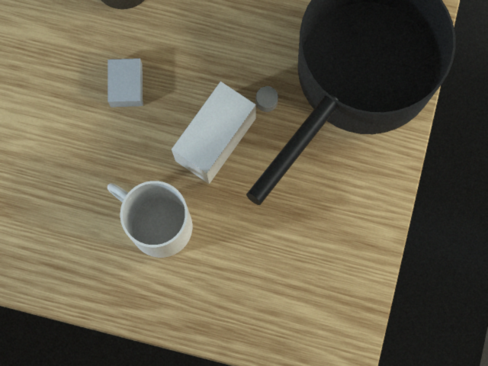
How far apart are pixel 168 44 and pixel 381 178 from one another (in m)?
0.351

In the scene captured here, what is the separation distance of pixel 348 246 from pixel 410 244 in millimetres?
736

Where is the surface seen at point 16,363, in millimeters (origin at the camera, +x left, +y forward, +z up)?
(460, 1994, -364)

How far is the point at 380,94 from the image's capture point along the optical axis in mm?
1366

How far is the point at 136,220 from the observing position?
52.51 inches

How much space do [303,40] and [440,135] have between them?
0.795m

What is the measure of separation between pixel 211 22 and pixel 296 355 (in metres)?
0.477

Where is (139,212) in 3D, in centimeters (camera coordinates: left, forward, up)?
(14.1, 133.6, -4.0)

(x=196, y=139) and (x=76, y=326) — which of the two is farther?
(x=76, y=326)

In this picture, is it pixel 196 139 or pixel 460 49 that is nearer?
pixel 196 139

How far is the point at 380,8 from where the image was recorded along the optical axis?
139.0 centimetres

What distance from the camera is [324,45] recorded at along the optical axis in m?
1.380

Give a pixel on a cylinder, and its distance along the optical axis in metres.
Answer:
(267, 98), 1.345 metres

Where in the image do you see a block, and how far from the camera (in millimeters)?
(214, 132), 1286 millimeters

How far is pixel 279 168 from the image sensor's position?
1.211m

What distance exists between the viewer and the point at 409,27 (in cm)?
138.4

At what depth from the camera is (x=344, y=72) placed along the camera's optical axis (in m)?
1.372

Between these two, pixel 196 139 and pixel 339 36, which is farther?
pixel 339 36

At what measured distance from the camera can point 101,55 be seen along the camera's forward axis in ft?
4.540
